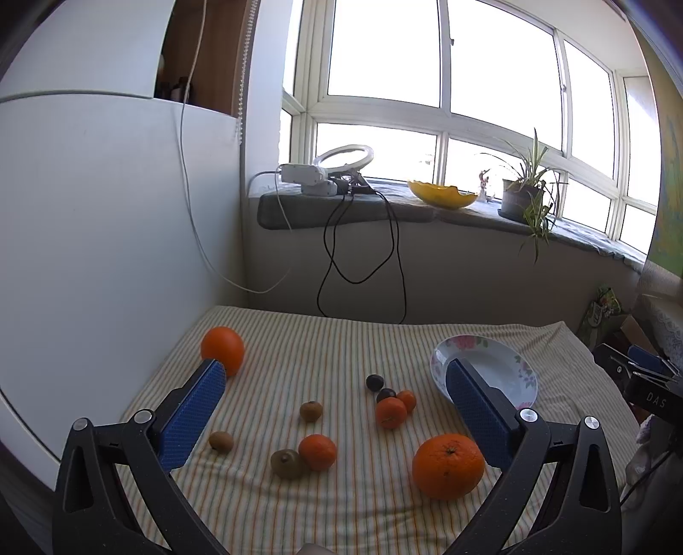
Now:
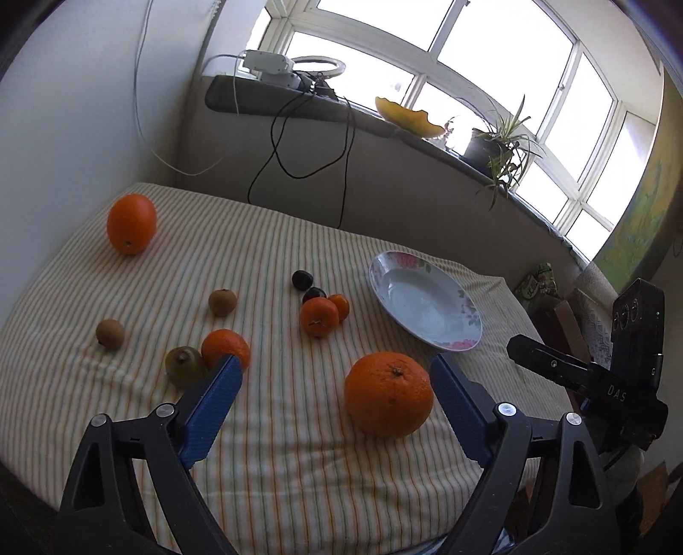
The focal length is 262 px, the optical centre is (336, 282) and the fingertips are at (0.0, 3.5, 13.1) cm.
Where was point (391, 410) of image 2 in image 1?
[445, 480]
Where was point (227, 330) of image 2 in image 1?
[318, 435]
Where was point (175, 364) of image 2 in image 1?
[279, 462]
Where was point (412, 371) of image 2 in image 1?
[463, 448]
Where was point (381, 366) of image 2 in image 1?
[438, 447]
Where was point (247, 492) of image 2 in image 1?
[335, 546]
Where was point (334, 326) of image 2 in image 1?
[403, 419]
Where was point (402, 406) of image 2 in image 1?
[454, 476]
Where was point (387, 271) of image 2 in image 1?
[446, 359]
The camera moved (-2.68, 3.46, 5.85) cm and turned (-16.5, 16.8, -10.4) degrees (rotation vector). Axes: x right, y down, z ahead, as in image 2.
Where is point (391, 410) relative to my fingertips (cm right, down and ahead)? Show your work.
Same point in image 1: (445, 480)
Lens distortion: too large to triangulate
Depth ≈ 15.5 cm
Right of the camera ≈ 3.6 cm
Down from the camera ≈ 8.3 cm
Offset = (right, down, depth) - fingertips = (3.6, 8.3, 15.5) - (0.0, 3.5, 13.1) = (3.6, 4.8, 2.4) cm
Is that point where the fingertips would close? no
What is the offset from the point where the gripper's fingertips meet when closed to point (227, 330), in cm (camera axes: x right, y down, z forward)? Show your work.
Same point in image 1: (318, 435)
Lens distortion: too large to triangulate
Depth ≈ 17.6 cm
Right of the camera ≈ -7.9 cm
Down from the camera ≈ 3.5 cm
Offset = (right, down, depth) - fingertips = (-7.9, 3.5, 17.6) - (0.0, 3.5, 13.1) = (-7.9, 0.0, 4.5) cm
Is that point where the fingertips would close? no
